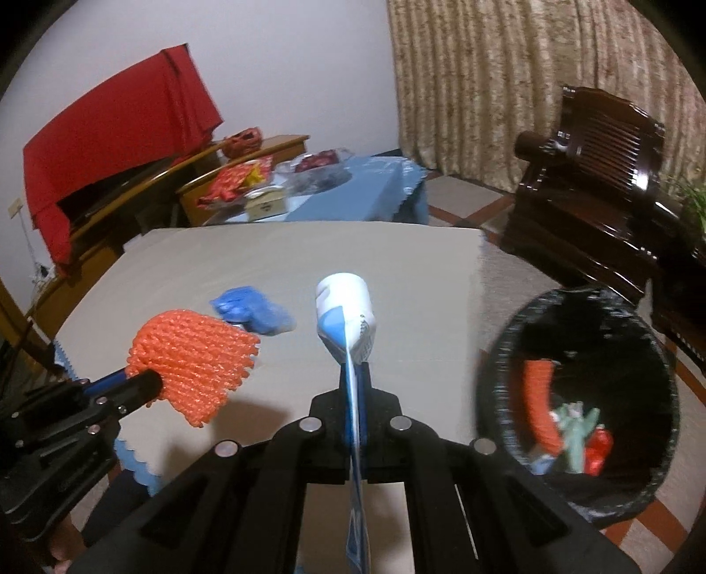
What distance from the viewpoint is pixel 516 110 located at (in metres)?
1.332

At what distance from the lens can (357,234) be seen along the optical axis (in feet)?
1.869

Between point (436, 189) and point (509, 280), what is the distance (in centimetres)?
112.8

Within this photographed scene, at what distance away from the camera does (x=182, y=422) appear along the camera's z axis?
30.4 cm

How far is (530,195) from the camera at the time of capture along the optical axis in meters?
0.981

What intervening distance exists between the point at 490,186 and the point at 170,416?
241.1 cm

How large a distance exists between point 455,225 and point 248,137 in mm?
1334

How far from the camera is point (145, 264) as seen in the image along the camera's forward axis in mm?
704

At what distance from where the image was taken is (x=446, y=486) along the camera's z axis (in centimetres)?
5.3

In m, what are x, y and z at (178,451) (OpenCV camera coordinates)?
(-0.238, 0.205, 0.270)

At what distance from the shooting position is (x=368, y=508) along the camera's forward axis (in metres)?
0.214

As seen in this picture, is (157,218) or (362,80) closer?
(157,218)

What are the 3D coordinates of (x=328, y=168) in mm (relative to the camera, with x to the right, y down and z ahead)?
(-77, -400, 750)

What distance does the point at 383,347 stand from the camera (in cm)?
35.8

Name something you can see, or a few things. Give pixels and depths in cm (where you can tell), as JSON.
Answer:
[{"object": "dark wooden chair", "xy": [609, 186]}, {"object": "black-lined trash bin", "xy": [578, 380], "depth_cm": 32.5}, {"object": "crumpled blue plastic glove", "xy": [249, 309], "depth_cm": 38.1}]

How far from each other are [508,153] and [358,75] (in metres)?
1.394

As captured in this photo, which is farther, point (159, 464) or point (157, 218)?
point (157, 218)

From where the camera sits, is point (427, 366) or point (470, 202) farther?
point (470, 202)
